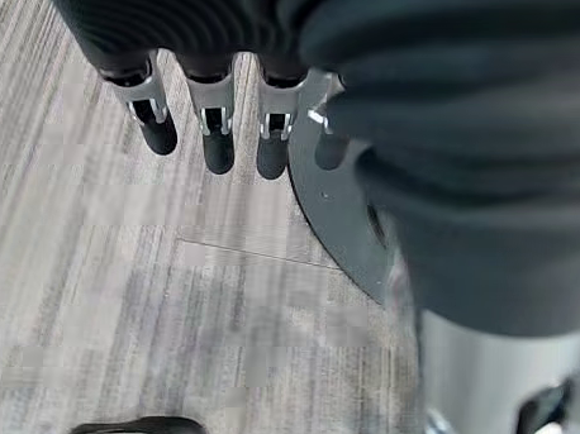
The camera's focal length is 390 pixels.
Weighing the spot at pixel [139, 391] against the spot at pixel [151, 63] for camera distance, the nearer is the spot at pixel [151, 63].
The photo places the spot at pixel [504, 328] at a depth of 7.1 centimeters.
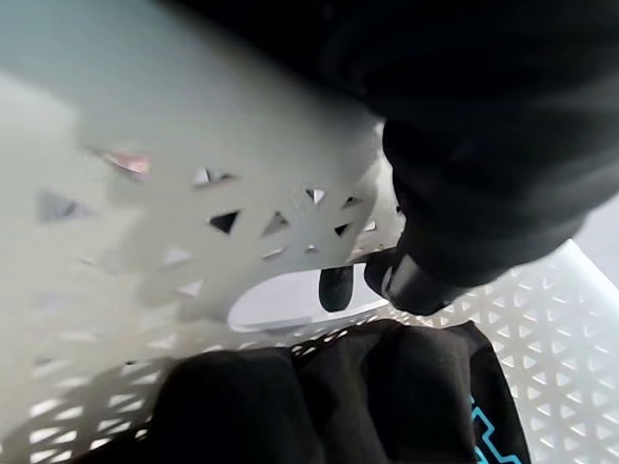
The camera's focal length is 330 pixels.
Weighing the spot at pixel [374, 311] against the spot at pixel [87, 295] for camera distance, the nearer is the spot at pixel [87, 295].
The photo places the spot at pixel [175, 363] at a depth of 10.4 centimeters.
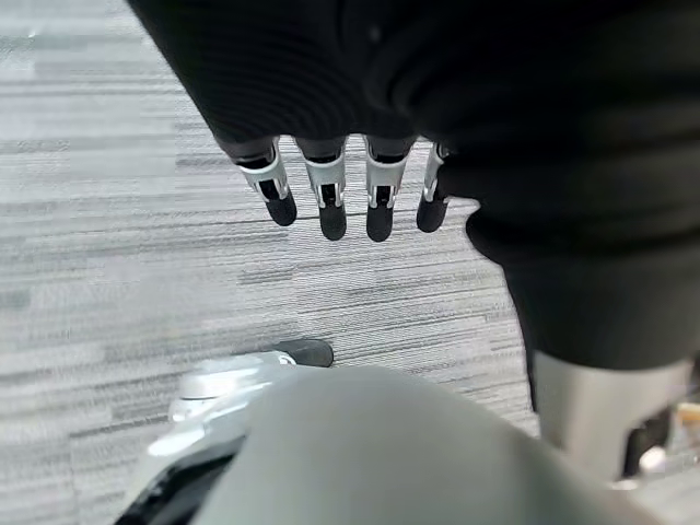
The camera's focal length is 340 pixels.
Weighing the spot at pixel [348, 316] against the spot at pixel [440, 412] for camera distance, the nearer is the spot at pixel [440, 412].
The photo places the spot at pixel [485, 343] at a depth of 65.6 centimeters.
